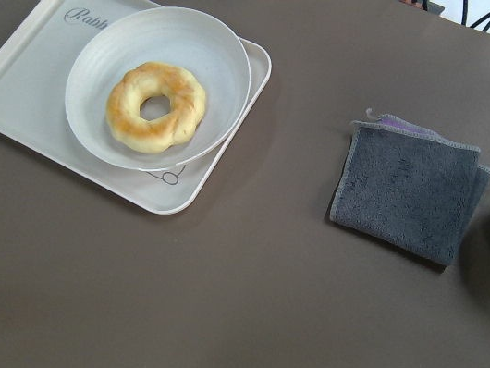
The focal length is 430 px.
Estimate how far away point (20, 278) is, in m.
0.423
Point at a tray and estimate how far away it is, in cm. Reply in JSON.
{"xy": [32, 64], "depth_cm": 50.2}
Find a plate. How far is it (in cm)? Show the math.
Location: (185, 37)
Edges: (73, 131), (242, 46)
Size in pixels = sqrt((242 - 73)^2 + (131 - 46)^2) = 189 px
Physical size ≈ 19.7 cm
Distance from the camera = focal length * physical size / size in pixels = 430 * 19.7 / 189 = 44.8 cm
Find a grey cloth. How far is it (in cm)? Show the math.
Location: (410, 189)
Edges: (346, 161), (472, 211)
Size in pixels = sqrt((472 - 346)^2 + (211 - 161)^2) = 136 px
Physical size ≈ 13.0 cm
Distance from the camera = focal length * physical size / size in pixels = 430 * 13.0 / 136 = 41.1 cm
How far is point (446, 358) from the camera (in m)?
0.376
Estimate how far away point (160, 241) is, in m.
0.425
